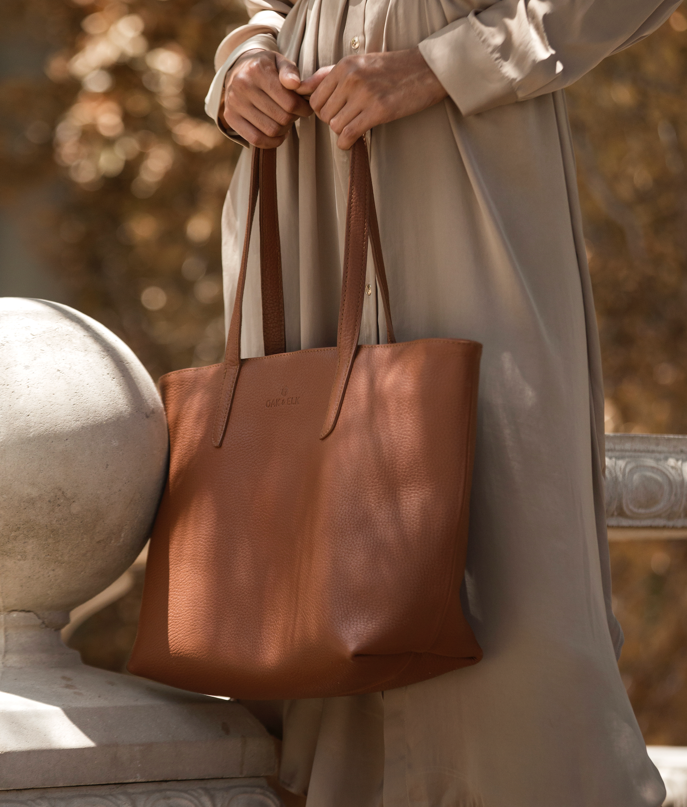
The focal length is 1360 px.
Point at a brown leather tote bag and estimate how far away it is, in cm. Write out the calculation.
Pixel: (314, 499)
Edges: (282, 696), (363, 143)
Size in the image = sqrt((363 - 282)^2 + (696 - 143)^2) = 559 px
Actual size: about 55.0 cm
Depth = focal length * actual size / size in the image = 1360 * 55.0 / 559 = 133.8 cm
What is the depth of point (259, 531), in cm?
138.3
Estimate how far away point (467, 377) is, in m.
1.27
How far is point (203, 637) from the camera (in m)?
1.40
